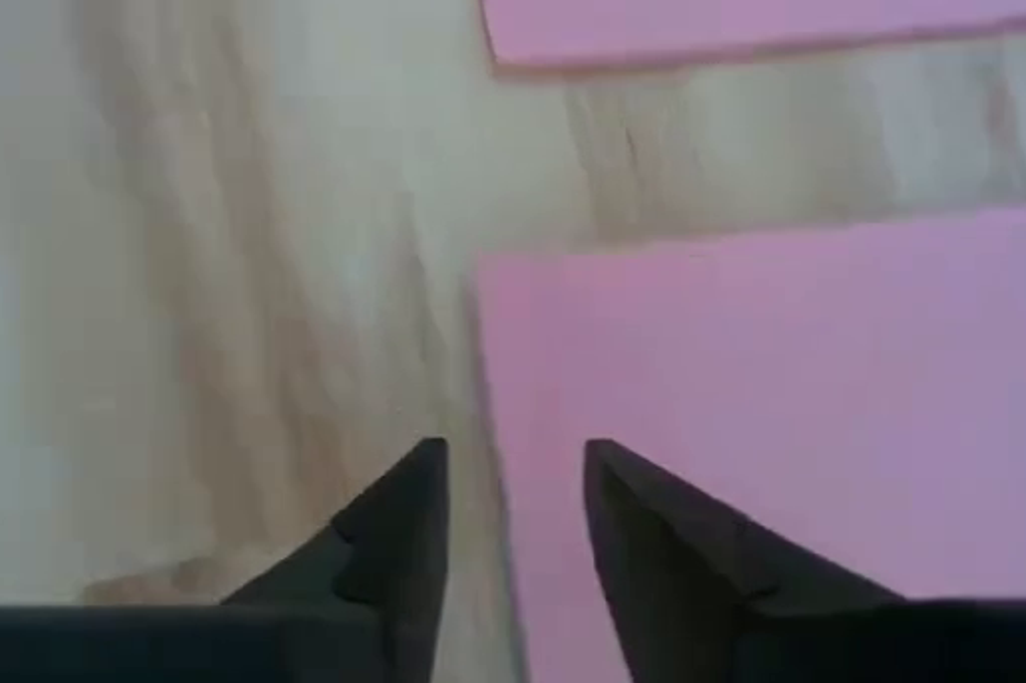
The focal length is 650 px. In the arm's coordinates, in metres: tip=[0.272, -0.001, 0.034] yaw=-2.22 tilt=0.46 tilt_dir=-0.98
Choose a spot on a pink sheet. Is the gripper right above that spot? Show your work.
Pink sheet: pixel (845, 369)
Where the gripper would land: (474, 455)
Offset right in the image ~ 0.099 m
Offset up in the image ~ 0.021 m
Image right, in the arm's axes = (cos(yaw), sin(yaw)) = (cos(-2.22), sin(-2.22)) = (-0.605, -0.797)
Image up, in the arm's axes = (-sin(yaw), cos(yaw)) = (0.797, -0.605)
Move = offset right * image right + offset up * image up = 0.099 * (-0.605, -0.797) + 0.021 * (0.797, -0.605) = (-0.043, -0.092) m
New position = tip + move = (0.272, -0.001) + (-0.043, -0.092) = (0.229, -0.093) m
Length of the move = sqrt((-0.043)**2 + (-0.092)**2) = 0.102 m
Lined up (within 0.02 m)? 0.102 >= 0.02, so no
